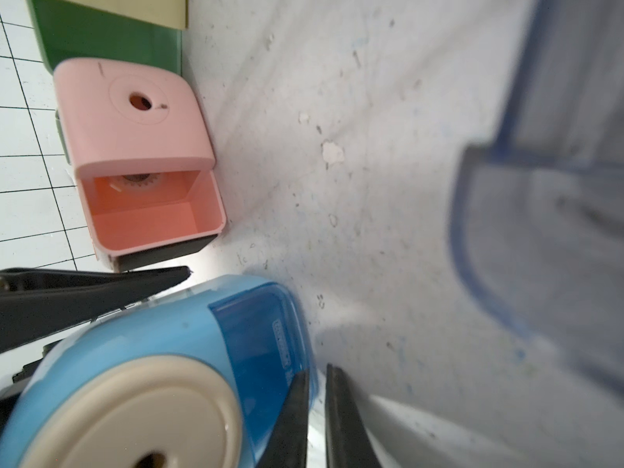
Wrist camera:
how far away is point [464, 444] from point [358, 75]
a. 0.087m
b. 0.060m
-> a
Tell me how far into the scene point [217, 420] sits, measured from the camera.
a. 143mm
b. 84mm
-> b
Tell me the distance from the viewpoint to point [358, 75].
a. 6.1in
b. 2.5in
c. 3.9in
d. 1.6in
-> b
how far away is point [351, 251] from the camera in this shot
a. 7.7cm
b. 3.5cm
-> a
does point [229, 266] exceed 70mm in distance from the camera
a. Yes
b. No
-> a
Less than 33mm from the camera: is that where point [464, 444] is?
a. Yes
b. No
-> b
